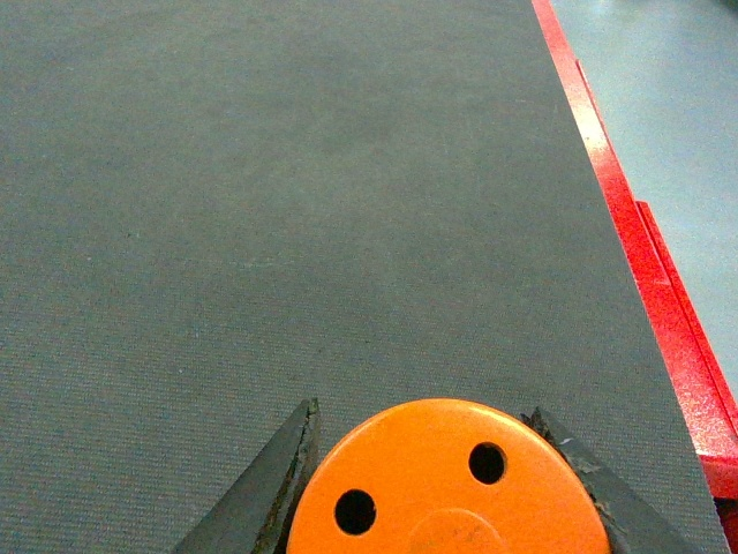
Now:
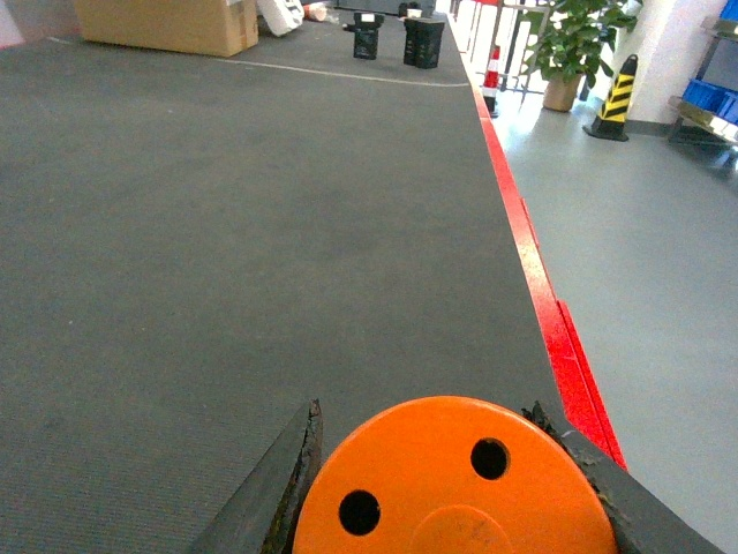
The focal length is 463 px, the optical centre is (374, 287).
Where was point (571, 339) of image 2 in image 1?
[660, 257]
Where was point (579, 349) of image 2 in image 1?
[676, 270]
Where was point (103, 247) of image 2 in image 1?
[28, 140]
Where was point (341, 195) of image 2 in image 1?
[345, 60]
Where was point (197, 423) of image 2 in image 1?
[171, 397]
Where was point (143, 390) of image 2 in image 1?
[93, 351]
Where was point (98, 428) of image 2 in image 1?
[32, 412]
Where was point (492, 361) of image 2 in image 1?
[563, 290]
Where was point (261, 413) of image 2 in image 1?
[258, 380]
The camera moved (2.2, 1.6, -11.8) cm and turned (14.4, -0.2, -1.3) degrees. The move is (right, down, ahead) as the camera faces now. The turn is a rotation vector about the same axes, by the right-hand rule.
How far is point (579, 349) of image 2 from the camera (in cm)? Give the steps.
Same point in image 1: (676, 270)
Lens distortion: small
With the camera's turn undone = (676, 270) rotated by (-14.4, 0.2, 1.3) degrees = (685, 395)
Shift in x = 685 - 579 = 106 px
Pixels from centre = 685 - 374 = 311 px
Depth = (focal length * move right - pixels from centre * move ahead) / shift = (463 * 2.2 - 311 * (-11.8)) / 106 = (1018.6 - (-3669.8)) / 106 = 4688.4 / 106 = 44.2 cm
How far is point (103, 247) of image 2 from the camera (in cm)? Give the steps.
Same point in image 1: (28, 140)
Lens distortion: small
With the camera's turn undone = (28, 140) rotated by (-14.4, 0.2, 1.3) degrees = (49, 254)
Shift in x = 49 - 103 = -54 px
Pixels from centre = 49 - 374 = -325 px
Depth = (focal length * move right - pixels from centre * move ahead) / shift = (463 * 2.2 - (-325) * (-11.8)) / (-54) = (1018.6 - 3835) / (-54) = -2816.4 / (-54) = 52.2 cm
